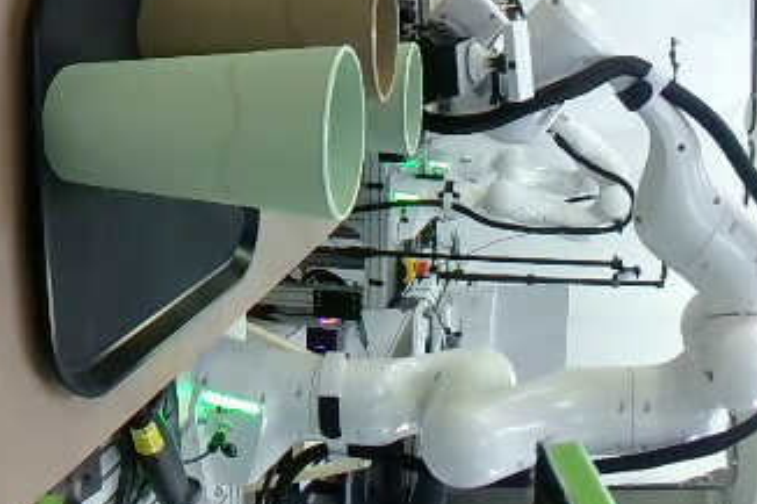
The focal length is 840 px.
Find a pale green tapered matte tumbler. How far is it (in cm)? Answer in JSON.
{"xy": [244, 126], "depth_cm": 37.2}
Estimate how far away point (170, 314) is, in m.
0.604
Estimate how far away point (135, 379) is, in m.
0.558
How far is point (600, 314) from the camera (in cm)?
298.4
